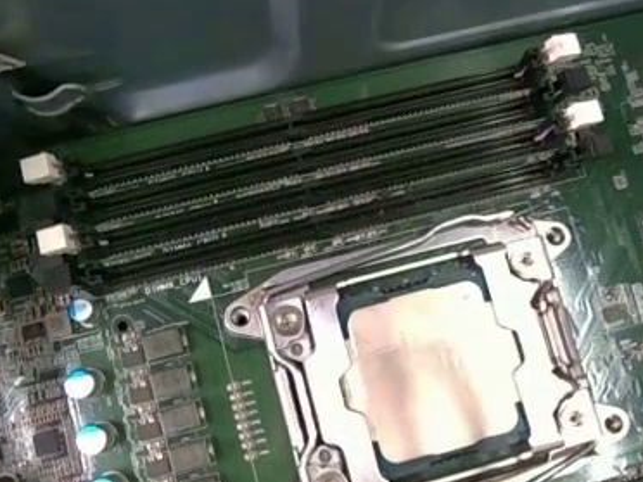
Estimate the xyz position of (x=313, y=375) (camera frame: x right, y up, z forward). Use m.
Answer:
(-0.002, -0.037, 0.184)

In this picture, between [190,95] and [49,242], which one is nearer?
[49,242]

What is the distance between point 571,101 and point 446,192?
0.140ft

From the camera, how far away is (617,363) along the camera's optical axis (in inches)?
7.57

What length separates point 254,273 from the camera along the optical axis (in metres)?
0.195

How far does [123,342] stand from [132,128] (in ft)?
0.204

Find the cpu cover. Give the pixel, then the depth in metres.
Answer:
(311, 374), 0.184 metres

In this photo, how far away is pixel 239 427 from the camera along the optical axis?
0.606ft

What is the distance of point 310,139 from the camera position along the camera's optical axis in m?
0.204

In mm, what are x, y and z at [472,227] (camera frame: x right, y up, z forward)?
(44, 4, 197)

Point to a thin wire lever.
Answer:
(445, 227)

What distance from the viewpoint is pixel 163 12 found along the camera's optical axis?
16.5cm

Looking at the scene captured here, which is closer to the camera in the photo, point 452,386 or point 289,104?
point 452,386

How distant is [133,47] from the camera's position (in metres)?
0.175

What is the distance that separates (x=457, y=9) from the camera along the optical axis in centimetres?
19.3

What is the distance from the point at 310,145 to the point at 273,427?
80 mm

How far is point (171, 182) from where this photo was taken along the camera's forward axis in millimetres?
197

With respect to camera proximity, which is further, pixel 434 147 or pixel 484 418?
pixel 434 147

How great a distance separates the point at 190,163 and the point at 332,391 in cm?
7.6
